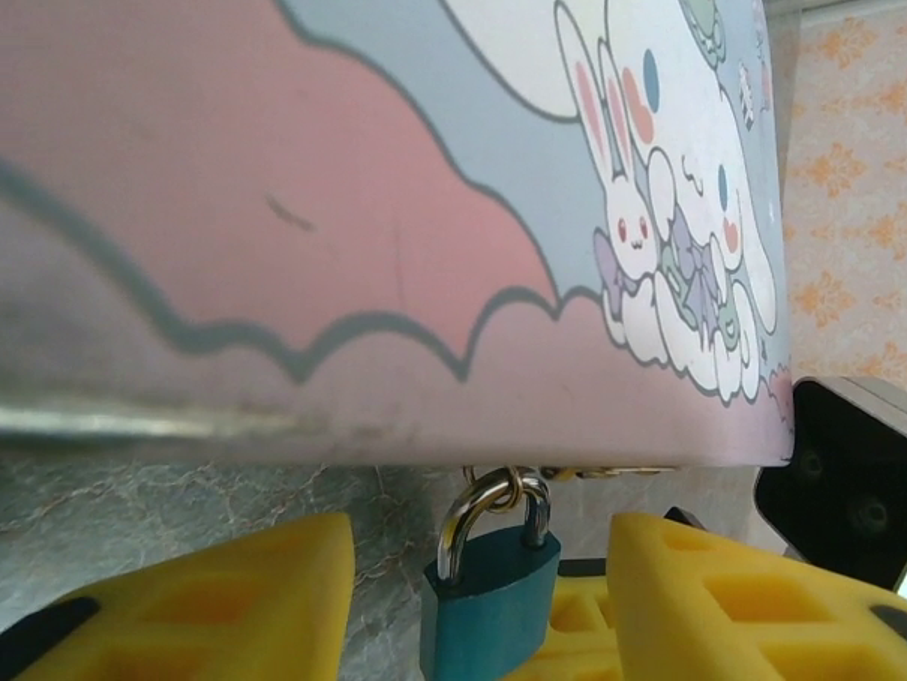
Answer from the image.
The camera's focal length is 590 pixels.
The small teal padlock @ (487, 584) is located 9 millimetres from the end effector's fingertips.
